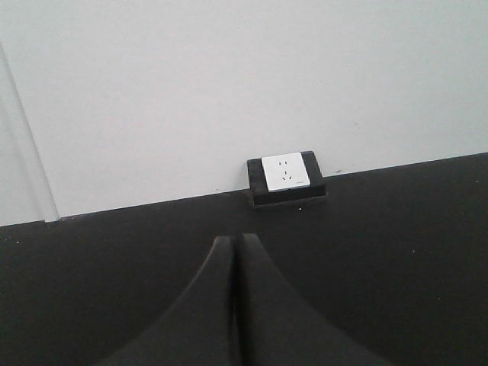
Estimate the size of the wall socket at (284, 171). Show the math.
Real size ~ 8.7 cm
Edges: (264, 175), (306, 168)
Size in pixels = sqrt((306 - 264)**2 + (175 - 168)**2) = 43 px
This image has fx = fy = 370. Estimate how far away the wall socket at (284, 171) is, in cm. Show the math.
Distance from the camera = focal length * real size / size in pixels = 370 * 8.7 / 43 = 74.9 cm
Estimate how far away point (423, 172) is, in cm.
78.8
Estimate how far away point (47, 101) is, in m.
0.72
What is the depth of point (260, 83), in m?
0.75
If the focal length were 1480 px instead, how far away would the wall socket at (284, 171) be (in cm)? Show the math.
Distance from the camera = focal length * real size / size in pixels = 1480 * 8.7 / 43 = 299.4 cm
